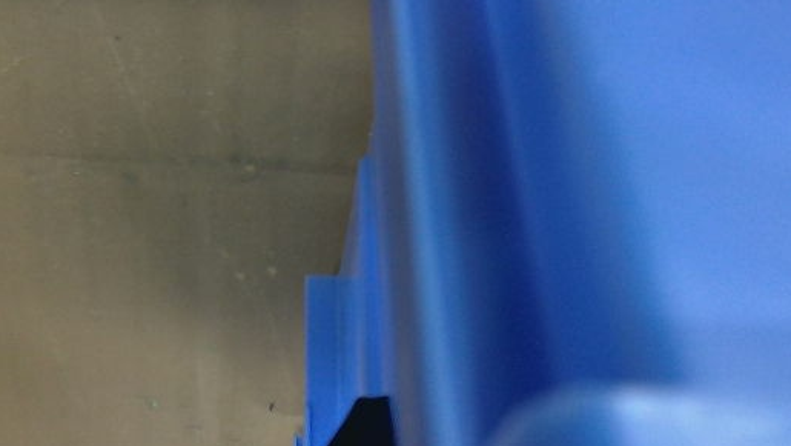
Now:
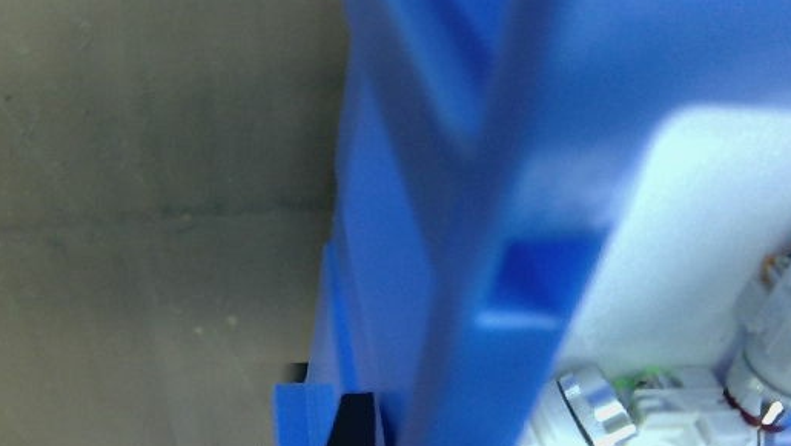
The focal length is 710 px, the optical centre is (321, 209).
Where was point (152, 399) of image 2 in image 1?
[185, 338]
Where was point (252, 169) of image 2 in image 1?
[316, 132]
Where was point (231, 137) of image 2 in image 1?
[303, 100]
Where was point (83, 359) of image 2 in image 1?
[131, 290]
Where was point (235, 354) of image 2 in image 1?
[268, 303]
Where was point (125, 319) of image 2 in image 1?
[176, 257]
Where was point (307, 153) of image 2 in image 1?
[367, 123]
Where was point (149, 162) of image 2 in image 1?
[228, 113]
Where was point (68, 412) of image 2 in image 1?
[105, 341]
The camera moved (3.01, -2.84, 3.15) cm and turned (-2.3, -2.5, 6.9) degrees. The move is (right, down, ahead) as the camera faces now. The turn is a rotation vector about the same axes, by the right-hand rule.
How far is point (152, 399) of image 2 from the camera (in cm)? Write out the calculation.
Same point in image 1: (185, 338)
Lens distortion: small
Corrected for the turn = (185, 338) rotated by (2.3, 2.5, -6.9) degrees = (232, 321)
Disparity in x = 232 - 152 = 80 px
Pixels from centre = 232 - 321 = -89 px
Depth = (focal length * move right - pixels from centre * move ahead) / disparity = (710 * 3.01 - (-89) * 3.15) / 80 = (2137.1 - (-280.35)) / 80 = 2417.45 / 80 = 30.2 cm
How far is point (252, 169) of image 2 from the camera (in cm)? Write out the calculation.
Same point in image 1: (316, 132)
Lens distortion: small
Corrected for the turn = (316, 132) rotated by (2.3, 2.5, -6.9) degrees = (336, 102)
Disparity in x = 336 - 252 = 84 px
Pixels from centre = 336 - 321 = 15 px
Depth = (focal length * move right - pixels from centre * move ahead) / disparity = (710 * 3.01 - 15 * 3.15) / 84 = (2137.1 - 47.25) / 84 = 2089.85 / 84 = 24.9 cm
